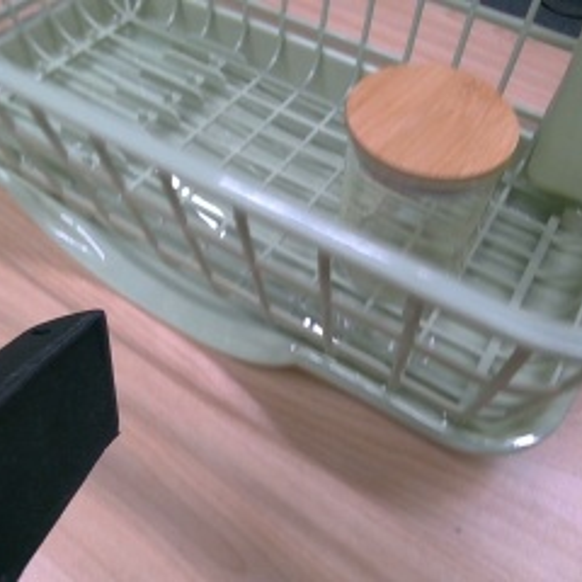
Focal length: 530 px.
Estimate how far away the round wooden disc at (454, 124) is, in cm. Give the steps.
Real size: about 6.7 cm
Edge pixels: (347, 124), (517, 124)
Size in pixels = 517 - 347 = 170 px
Depth = focal length * real size / size in pixels = 530 * 6.7 / 170 = 20.9 cm
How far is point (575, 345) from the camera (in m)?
0.116
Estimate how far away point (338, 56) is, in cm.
34.5
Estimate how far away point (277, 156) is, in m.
0.331
